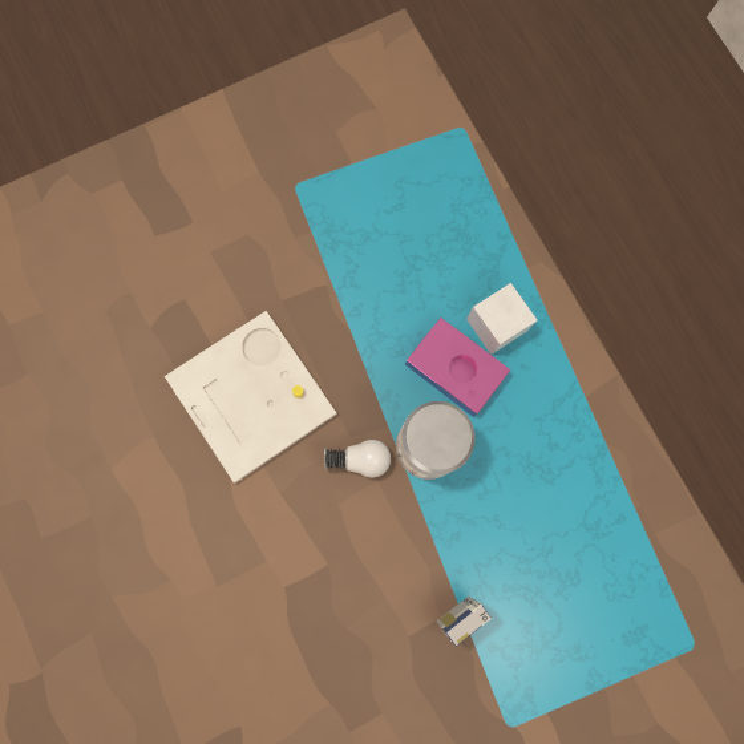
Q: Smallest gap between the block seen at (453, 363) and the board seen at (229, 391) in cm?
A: 9.9
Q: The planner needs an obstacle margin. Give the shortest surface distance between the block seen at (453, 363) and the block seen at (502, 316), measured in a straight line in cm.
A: 0.8
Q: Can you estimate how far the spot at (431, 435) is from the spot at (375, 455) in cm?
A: 8.9
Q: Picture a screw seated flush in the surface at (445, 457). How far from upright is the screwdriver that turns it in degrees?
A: 0
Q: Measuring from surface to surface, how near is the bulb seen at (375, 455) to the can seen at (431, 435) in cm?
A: 0.8
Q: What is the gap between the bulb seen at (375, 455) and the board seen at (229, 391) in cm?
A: 2.7
